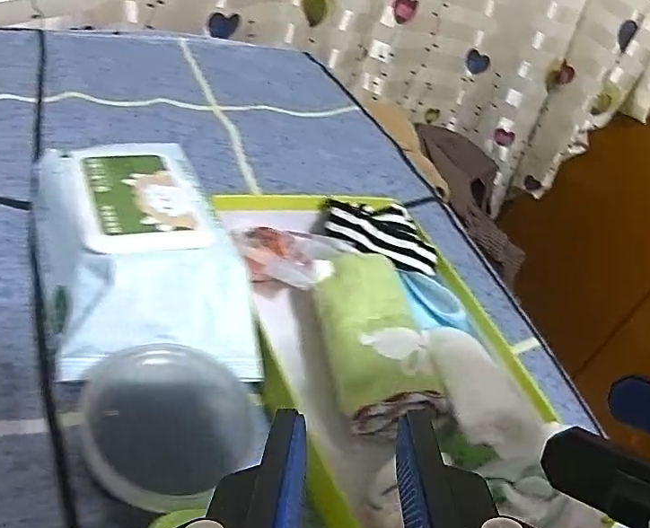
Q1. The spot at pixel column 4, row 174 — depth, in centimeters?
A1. 33.8 cm

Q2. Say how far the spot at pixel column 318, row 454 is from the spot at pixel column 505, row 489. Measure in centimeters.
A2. 9.2 cm

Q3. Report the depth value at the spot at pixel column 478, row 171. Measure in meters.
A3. 1.035 m

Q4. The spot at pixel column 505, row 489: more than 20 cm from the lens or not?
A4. yep

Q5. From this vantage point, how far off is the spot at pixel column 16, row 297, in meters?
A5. 0.272 m

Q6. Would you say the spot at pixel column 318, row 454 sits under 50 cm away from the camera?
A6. yep

